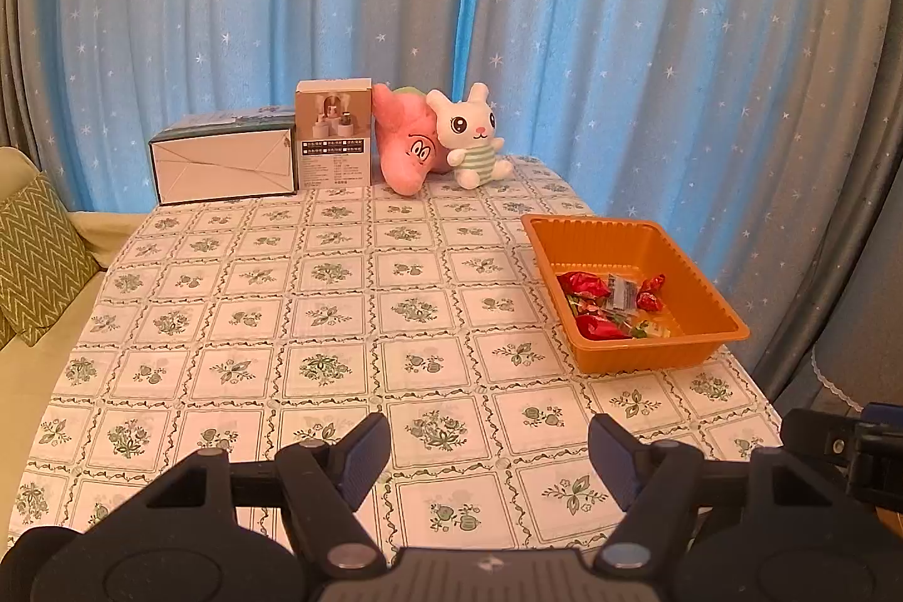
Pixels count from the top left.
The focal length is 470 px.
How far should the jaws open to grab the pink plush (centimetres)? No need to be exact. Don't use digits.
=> Eleven centimetres
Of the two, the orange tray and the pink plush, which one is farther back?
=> The pink plush
